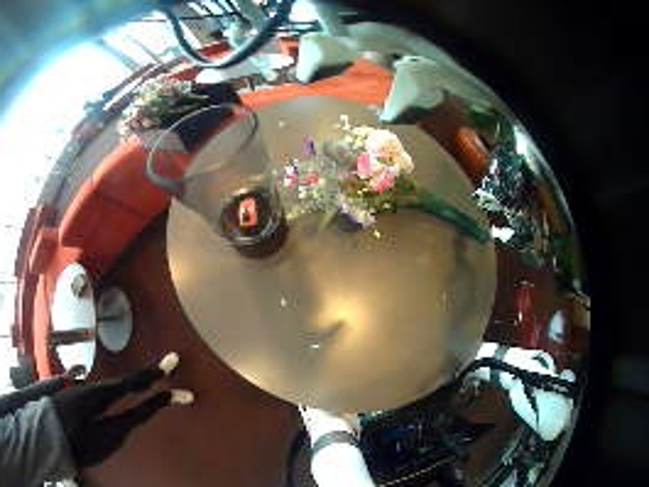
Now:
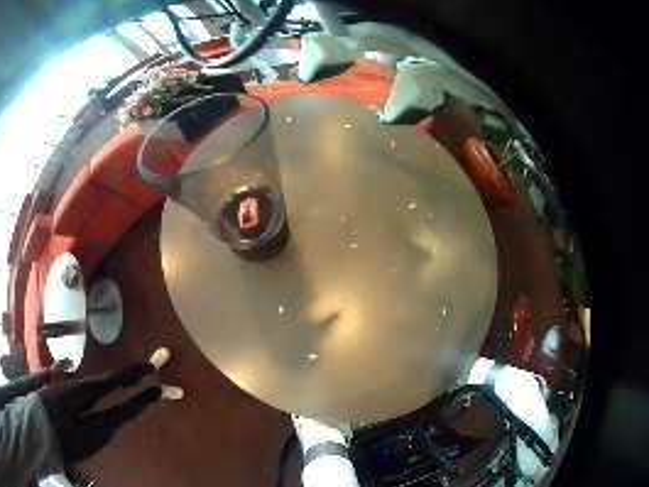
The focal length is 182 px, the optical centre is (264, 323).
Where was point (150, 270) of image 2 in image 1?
[157, 278]
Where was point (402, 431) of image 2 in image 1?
[411, 421]
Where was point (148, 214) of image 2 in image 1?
[152, 223]
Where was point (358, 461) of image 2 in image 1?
[369, 455]
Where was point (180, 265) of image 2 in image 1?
[186, 268]
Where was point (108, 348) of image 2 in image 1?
[118, 355]
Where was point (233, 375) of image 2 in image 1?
[244, 371]
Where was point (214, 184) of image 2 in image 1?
[215, 187]
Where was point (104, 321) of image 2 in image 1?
[112, 329]
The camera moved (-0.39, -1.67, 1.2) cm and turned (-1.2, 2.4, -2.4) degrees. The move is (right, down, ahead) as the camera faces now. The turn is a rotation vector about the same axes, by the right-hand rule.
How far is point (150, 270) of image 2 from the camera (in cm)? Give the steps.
In image 1: (157, 278)
Lens distortion: too large to triangulate
Estimated depth ≈ 125.1 cm
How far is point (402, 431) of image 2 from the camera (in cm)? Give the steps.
In image 1: (411, 421)
Lens distortion: too large to triangulate
Estimated depth ≈ 36.2 cm
